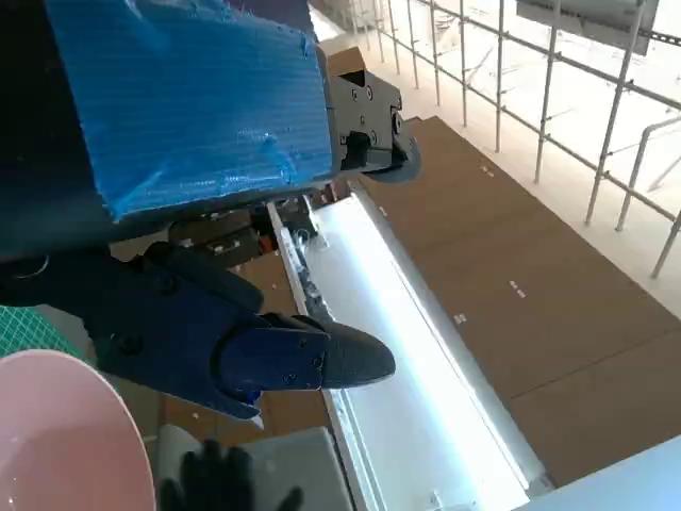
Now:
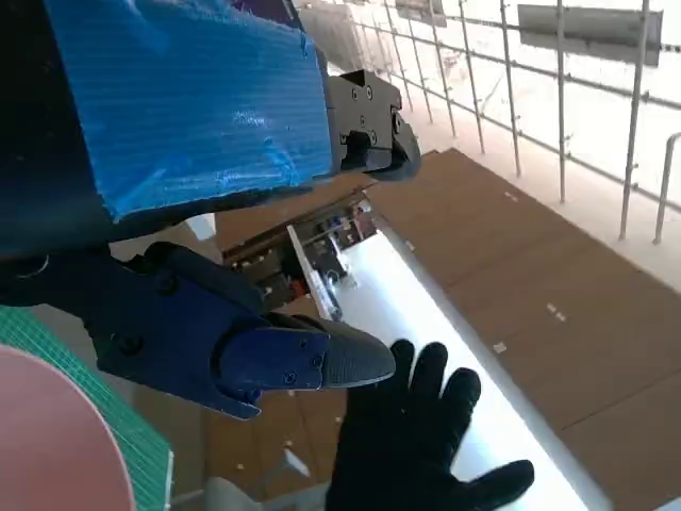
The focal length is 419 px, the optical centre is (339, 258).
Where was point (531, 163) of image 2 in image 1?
[511, 140]
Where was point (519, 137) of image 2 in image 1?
[502, 113]
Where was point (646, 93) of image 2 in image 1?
[630, 81]
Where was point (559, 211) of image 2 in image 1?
[531, 191]
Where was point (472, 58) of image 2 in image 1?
[466, 24]
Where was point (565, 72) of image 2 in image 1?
[556, 51]
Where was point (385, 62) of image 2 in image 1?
[376, 18]
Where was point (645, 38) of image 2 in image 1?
[638, 24]
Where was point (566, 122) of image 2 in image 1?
[550, 103]
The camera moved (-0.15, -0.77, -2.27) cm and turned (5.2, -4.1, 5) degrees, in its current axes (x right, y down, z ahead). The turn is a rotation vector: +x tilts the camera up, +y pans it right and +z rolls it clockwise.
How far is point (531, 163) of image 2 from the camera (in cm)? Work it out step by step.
In image 1: (511, 140)
Lens distortion: small
Without the rotation = (511, 140) rotated by (-5.2, 4.1, -5) degrees = (533, 161)
Disparity in x = 533 - 531 = 2 px, too small to triangulate
Depth ~ 328.9 cm
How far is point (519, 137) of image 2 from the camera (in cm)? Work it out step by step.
In image 1: (502, 113)
Lens distortion: small
Without the rotation = (502, 113) rotated by (-5.2, 4.1, -5) degrees = (520, 136)
Disparity in x = 520 - 519 = 1 px, too small to triangulate
Depth ~ 340.6 cm
